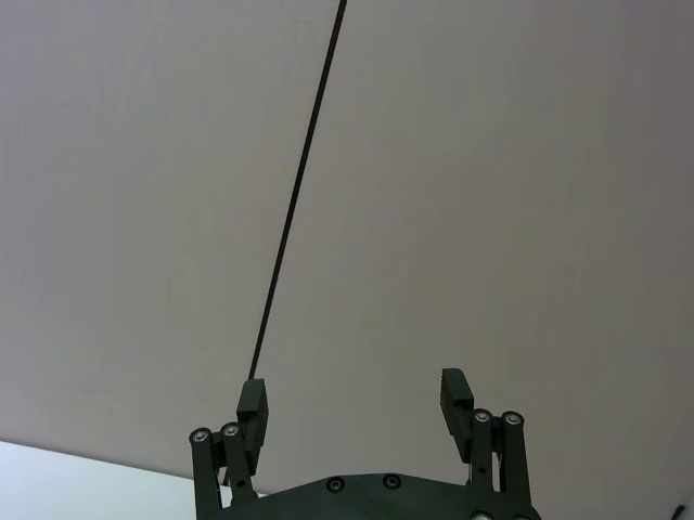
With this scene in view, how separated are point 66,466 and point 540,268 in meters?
0.385

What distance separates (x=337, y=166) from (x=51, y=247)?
0.194m

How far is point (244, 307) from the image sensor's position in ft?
0.985

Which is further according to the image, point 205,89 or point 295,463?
point 295,463

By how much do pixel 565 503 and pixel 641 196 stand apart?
266 millimetres

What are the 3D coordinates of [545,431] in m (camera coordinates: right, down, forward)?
(0.160, 0.137, 0.339)

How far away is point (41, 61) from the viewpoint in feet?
0.775

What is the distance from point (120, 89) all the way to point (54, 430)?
26.9 cm

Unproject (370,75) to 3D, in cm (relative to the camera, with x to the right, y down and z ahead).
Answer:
(1.5, -11.0, 25.2)

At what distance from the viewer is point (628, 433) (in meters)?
0.340

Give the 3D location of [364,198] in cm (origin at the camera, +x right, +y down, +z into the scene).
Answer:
(1.3, -4.0, 27.8)

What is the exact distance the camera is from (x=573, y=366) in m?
0.318

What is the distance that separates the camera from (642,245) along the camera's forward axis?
0.288 m

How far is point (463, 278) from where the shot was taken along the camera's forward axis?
299mm

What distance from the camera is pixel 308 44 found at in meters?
0.236

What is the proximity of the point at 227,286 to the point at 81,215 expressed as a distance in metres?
0.101

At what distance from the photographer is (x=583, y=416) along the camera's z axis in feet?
1.094

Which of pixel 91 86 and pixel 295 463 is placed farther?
pixel 295 463

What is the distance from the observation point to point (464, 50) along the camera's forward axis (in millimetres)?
248

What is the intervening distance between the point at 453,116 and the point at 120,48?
19.4 centimetres
